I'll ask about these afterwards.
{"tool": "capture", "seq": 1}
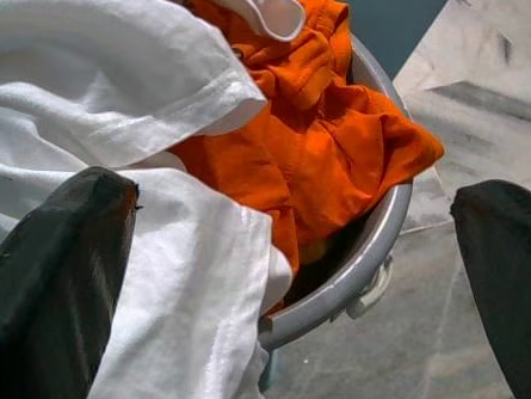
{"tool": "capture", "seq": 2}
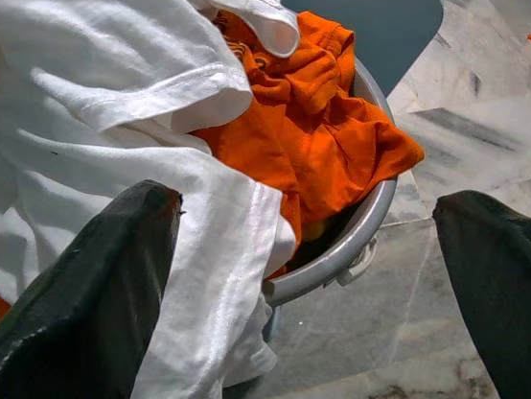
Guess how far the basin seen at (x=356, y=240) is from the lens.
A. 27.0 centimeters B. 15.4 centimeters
A.
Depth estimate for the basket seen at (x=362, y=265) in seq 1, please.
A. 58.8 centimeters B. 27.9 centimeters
B.
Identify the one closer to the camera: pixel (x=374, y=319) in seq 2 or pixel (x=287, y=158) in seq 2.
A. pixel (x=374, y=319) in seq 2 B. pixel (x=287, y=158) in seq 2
B.
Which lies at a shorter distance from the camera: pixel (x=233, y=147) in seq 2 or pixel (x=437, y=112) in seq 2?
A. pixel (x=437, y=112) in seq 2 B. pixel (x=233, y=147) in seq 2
B.
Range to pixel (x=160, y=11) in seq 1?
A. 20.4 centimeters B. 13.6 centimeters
A.
